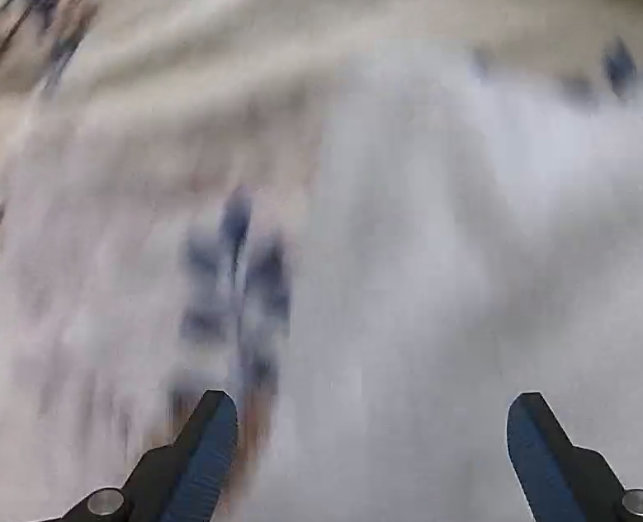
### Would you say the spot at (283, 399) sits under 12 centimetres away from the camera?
no

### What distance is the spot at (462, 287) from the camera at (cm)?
20.9

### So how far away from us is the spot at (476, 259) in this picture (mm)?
209

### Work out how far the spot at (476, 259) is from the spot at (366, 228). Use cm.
4.9

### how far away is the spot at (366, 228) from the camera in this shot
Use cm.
22.1

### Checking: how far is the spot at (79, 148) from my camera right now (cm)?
27.5

